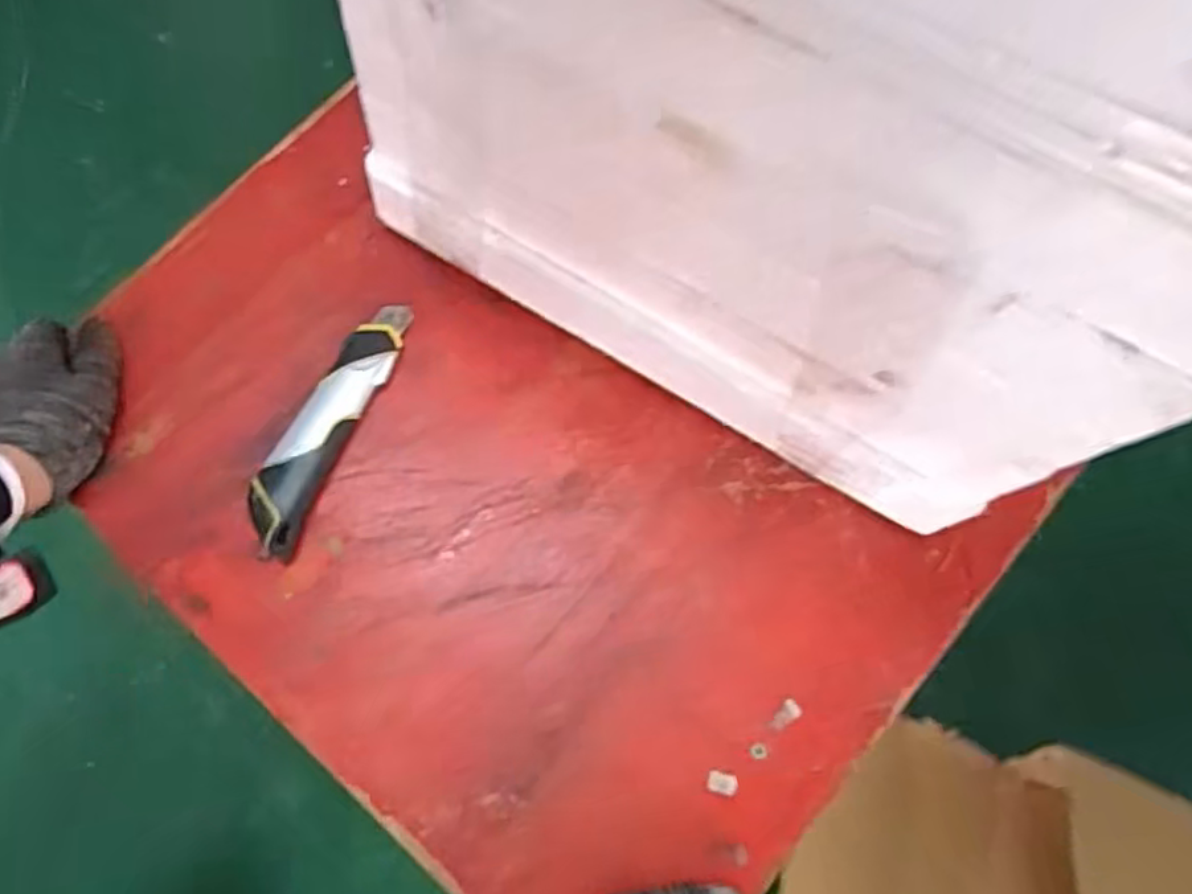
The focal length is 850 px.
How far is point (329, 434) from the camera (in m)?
0.50
